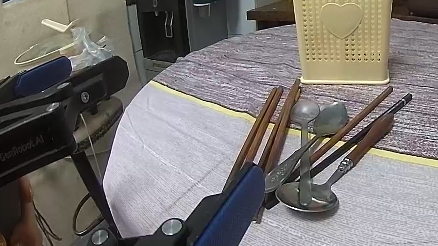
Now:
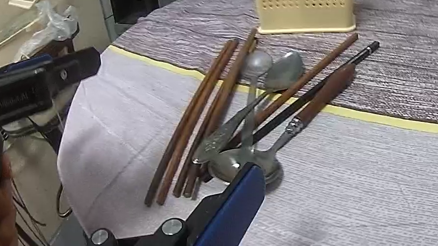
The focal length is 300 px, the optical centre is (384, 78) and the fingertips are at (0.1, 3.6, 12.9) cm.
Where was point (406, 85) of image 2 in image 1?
out of view
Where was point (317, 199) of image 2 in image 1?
[370, 223]
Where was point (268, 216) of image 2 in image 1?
[328, 237]
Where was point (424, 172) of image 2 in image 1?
out of view
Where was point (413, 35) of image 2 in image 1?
out of view
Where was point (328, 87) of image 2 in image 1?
[371, 133]
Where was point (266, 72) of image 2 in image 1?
[314, 118]
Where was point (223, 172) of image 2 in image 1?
[290, 200]
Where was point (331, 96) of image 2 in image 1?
[374, 140]
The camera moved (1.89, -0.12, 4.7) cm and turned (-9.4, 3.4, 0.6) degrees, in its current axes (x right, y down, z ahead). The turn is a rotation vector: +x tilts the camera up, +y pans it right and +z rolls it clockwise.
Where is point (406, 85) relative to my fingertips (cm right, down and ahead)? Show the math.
Match in image 1: out of view, so can't triangulate
Estimated depth ~ 28.1 cm
Right of the camera = (x - centre x) * depth / focal length = (406 - 384) * 28.1 / 300 = 2.1 cm
Down from the camera = (y - centre y) * depth / focal length = (85 - 78) * 28.1 / 300 = 0.7 cm
From the fingertips = (right, down, depth) - fingertips = (2.1, 0.7, 28.1) - (0.1, 3.6, 12.9) = (2.0, -2.9, 15.2) cm
Between the fingers? no
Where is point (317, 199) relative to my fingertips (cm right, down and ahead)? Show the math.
Match in image 1: (370, 223)
Lens distortion: too large to triangulate
Estimated depth ~ 17.0 cm
Right of the camera ~ -4.1 cm
Down from the camera ~ 7.4 cm
From the fingertips = (right, down, depth) - fingertips = (-4.1, 7.4, 17.0) - (0.1, 3.6, 12.9) = (-4.2, 3.8, 4.1) cm
Between the fingers? no
